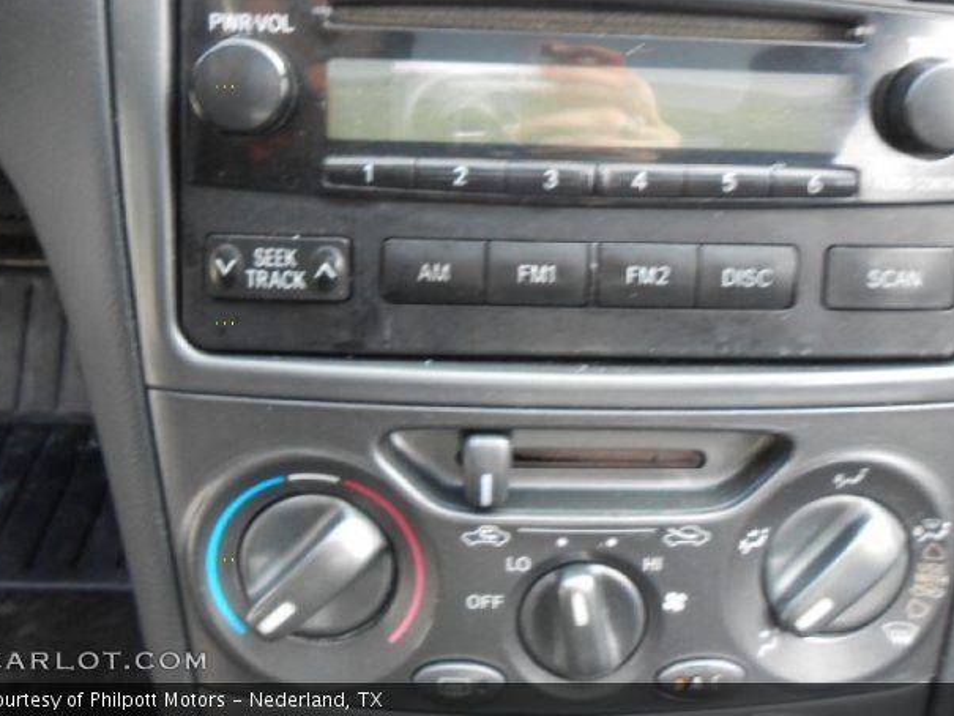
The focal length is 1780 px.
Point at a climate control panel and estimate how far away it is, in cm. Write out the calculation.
Position in the image: (568, 557)
Edges: (190, 551), (953, 563)
Span in pixels = √((953 - 190)² + (563 - 551)²) = 763 px
Physical span ≈ 20.1 cm
Depth = focal length × physical span / span in pixels = 1780 × 20.1 / 763 = 46.9 cm
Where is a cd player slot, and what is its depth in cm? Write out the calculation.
Position in the image: (588, 19)
Edges: (328, 14), (858, 29)
Span in pixels = √((858 - 328)² + (29 - 14)²) = 530 px
Physical span ≈ 13.0 cm
Depth = focal length × physical span / span in pixels = 1780 × 13.0 / 530 = 43.7 cm
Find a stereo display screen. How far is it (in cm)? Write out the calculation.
Position in the image: (587, 108)
Edges: (327, 103), (857, 112)
Span in pixels = √((857 - 327)² + (112 - 103)²) = 530 px
Physical span ≈ 13.0 cm
Depth = focal length × physical span / span in pixels = 1780 × 13.0 / 530 = 43.7 cm
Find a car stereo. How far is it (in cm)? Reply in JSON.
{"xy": [582, 150], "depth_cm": 43.7}
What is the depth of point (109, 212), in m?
0.447
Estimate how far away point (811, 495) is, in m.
0.472
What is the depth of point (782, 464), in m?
0.466
